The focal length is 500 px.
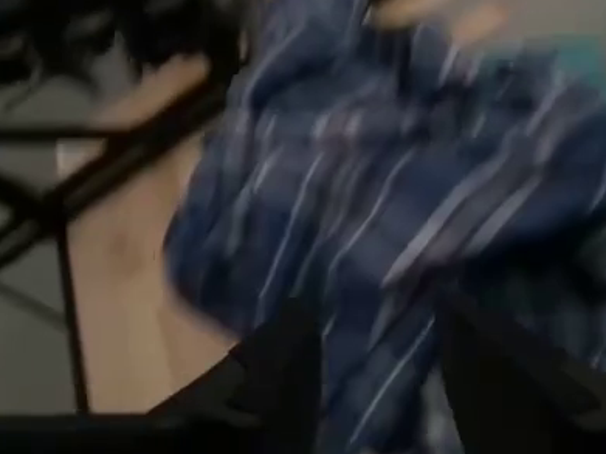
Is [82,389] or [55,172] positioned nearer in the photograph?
[82,389]

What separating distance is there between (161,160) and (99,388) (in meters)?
0.33

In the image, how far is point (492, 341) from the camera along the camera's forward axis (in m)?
0.08

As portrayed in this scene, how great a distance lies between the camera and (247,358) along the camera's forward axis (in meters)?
0.07

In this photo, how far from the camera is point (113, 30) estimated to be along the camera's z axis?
409 mm

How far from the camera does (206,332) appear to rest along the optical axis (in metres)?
0.60

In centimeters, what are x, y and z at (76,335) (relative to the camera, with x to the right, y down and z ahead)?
(-30.4, 14.6, 69.4)

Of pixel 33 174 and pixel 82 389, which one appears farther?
pixel 33 174

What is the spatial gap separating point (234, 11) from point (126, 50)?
323 mm

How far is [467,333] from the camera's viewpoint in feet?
0.28

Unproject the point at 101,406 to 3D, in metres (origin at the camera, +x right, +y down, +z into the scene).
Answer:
(-0.244, 0.219, 0.625)

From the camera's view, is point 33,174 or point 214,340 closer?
point 214,340

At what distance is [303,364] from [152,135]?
0.73m

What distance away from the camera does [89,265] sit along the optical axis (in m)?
0.74

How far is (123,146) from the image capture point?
2.613ft

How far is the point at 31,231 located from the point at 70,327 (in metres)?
0.20

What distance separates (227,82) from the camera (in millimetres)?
743

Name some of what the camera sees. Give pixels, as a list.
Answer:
- shirt (374, 202)
